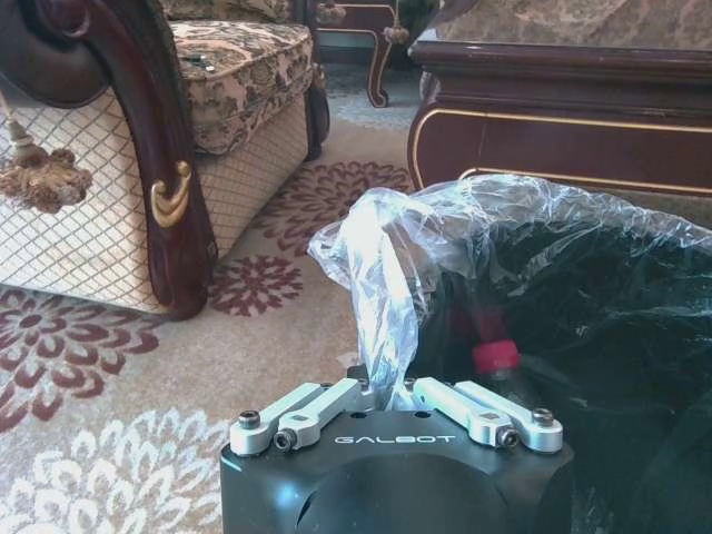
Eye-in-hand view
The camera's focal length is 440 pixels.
Depth-wise, the spot at pixel (x=686, y=104) or the spot at pixel (x=284, y=330): which comes first?
spot at pixel (x=686, y=104)
Any idea how far the spot at pixel (x=686, y=104) is from the spot at pixel (x=284, y=330) (centimeters)? Leave out the unit.
75.9
Measure the spot at pixel (x=357, y=125) to the spot at pixel (x=606, y=78), straight line. Answer in centimeters. Leave out the unit.
129.8
Looking at this photo, what's the depth of the spot at pixel (x=357, y=125) (centimeters)? Leave out the unit.
181.3
Could you check if the spot at pixel (x=80, y=391) is closer to the camera than 200 cm? Reply YES or NO.
YES
distance from camera to the spot at pixel (x=264, y=347) (centimeters)? Leave out the unit.
85.1
Let me check the distance from the spot at pixel (x=80, y=391) to the spot at pixel (x=83, y=247). Answer in centimeters. Leave out the unit.
25.5
